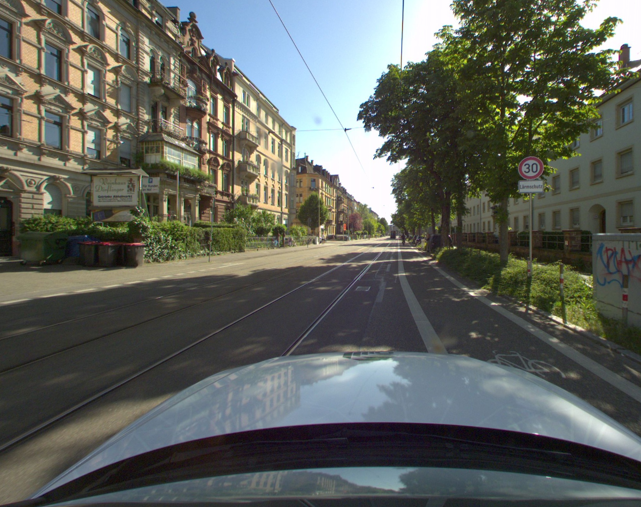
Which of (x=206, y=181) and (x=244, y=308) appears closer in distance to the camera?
(x=244, y=308)

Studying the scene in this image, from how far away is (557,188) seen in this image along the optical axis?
2378cm

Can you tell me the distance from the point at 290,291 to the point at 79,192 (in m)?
18.3

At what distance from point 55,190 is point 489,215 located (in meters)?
46.2

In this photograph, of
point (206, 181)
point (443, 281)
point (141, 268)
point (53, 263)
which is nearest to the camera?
point (443, 281)

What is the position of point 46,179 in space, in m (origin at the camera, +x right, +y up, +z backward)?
(-14.33, 4.00, -18.65)

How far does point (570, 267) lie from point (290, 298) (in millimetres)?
7221

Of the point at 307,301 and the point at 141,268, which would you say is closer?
the point at 307,301

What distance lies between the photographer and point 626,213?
16.1 meters

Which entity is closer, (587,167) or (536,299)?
(536,299)

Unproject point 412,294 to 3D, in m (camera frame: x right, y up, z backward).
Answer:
(2.31, -0.99, -7.49)

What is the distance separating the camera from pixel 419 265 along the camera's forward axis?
14.6 m

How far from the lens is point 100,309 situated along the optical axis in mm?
7194

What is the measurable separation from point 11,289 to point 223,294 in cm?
620

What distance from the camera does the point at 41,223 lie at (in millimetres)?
17961

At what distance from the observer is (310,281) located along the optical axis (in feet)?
32.7

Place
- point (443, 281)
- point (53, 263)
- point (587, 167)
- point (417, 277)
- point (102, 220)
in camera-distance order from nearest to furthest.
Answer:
point (443, 281), point (417, 277), point (53, 263), point (102, 220), point (587, 167)

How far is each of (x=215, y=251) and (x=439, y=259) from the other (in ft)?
49.0

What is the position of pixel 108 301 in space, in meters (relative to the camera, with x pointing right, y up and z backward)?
(-4.63, -1.03, -7.79)

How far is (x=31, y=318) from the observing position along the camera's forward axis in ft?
21.2

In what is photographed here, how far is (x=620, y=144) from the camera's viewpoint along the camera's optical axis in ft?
52.5

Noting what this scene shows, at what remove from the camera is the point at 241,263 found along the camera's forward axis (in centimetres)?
1688

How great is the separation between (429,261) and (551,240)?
7.46 meters
